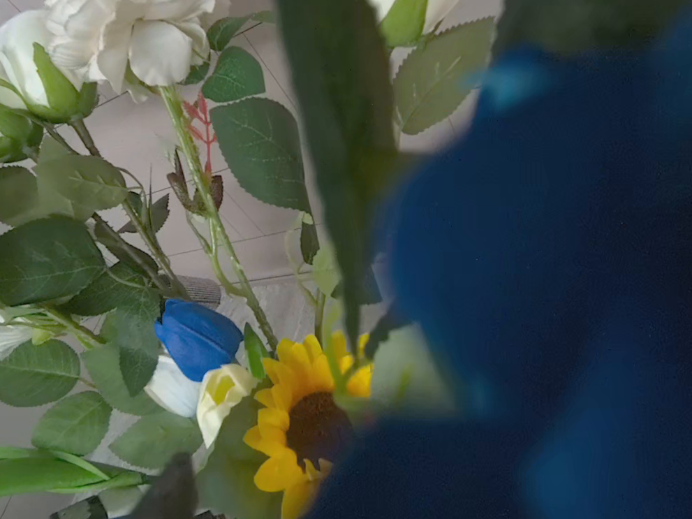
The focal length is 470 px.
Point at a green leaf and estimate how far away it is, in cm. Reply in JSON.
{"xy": [32, 378], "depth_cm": 28.0}
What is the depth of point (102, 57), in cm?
20.4
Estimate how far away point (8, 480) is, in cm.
25.8
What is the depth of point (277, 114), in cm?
19.1
